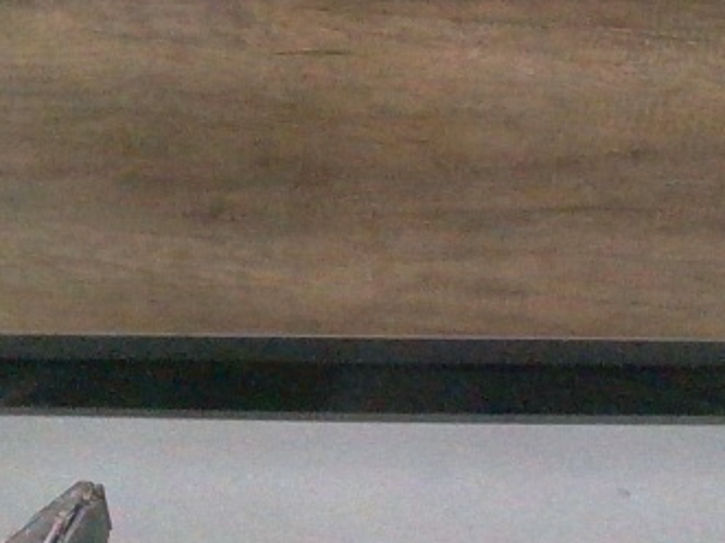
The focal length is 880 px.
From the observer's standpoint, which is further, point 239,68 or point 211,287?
point 211,287

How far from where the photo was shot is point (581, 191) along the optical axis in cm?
79.3

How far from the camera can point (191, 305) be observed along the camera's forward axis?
2.861 ft

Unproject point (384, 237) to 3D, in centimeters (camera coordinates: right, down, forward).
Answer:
(2.1, -3.1, 82.4)

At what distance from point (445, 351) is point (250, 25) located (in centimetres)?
36.6

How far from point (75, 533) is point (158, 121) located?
724 millimetres

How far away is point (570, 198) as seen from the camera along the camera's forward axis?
797 millimetres

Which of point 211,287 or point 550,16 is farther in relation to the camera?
point 211,287

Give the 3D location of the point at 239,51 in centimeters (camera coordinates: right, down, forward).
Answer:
(-10.3, -18.4, 74.7)

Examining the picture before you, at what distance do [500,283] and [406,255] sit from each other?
96 mm

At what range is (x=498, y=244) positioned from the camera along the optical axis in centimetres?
82.3

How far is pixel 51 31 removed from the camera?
2.449ft

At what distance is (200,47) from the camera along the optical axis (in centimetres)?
74.7

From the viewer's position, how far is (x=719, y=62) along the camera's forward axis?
73.2 centimetres

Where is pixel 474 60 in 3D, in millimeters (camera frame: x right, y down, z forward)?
(94, -177, 741)

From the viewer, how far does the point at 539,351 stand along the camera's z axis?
0.88 meters

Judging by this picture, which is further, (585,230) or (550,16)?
(585,230)

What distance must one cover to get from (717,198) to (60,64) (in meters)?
0.59

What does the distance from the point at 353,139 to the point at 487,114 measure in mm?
118

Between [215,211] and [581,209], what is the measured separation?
0.34m

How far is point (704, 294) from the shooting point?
2.754ft
